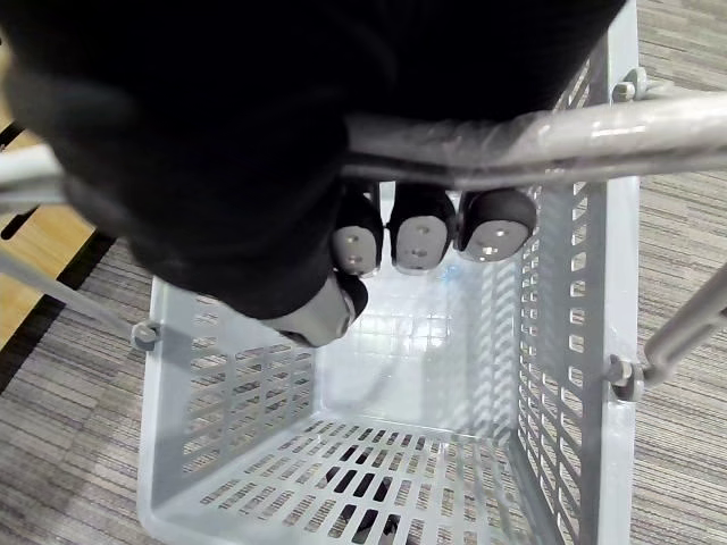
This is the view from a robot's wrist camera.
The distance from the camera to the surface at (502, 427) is 13.2 inches.
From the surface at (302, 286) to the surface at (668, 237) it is 28.7 inches.
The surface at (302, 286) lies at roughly 3.1 inches from the camera.
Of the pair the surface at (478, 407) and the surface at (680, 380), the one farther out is the surface at (680, 380).
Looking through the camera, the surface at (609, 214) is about 5.7 inches away.
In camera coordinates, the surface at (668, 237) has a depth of 22.4 inches.
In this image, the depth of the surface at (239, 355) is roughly 10.8 inches.
